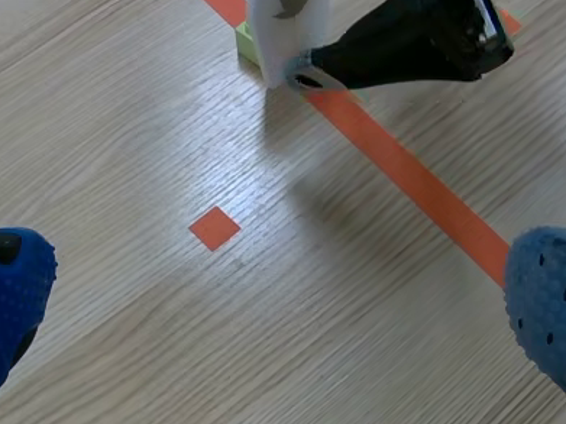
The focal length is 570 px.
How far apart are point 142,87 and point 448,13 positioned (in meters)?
0.19

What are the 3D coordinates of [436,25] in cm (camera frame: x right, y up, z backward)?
(6.0, 7.3, -23.1)

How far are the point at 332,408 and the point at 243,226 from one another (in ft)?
0.34

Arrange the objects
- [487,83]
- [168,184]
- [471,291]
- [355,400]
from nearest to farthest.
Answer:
[355,400], [471,291], [168,184], [487,83]

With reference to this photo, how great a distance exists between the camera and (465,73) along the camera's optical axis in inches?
9.99

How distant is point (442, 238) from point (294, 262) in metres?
0.08

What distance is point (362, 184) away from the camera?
1.035 feet

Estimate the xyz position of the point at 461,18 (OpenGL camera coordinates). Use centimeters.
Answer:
(7.0, 7.7, -23.3)

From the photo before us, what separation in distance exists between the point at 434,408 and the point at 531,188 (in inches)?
5.12

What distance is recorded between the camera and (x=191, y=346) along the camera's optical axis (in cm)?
27.8

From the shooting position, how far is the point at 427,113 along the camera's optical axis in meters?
0.34

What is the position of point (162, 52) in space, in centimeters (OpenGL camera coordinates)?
(-7.6, 10.0, -35.5)

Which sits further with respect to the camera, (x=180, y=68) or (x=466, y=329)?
(x=180, y=68)

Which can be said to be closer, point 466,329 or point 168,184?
point 466,329

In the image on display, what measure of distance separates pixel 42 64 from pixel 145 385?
0.704 feet

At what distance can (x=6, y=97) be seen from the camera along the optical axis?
1.120 ft

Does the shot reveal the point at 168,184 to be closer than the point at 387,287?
No

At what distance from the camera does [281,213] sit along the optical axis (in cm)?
30.8

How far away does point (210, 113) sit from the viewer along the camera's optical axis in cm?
33.5

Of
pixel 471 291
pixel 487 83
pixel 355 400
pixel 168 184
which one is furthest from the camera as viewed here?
pixel 487 83

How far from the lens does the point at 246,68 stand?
1.146ft

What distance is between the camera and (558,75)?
0.35 m

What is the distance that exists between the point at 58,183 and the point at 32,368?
105mm
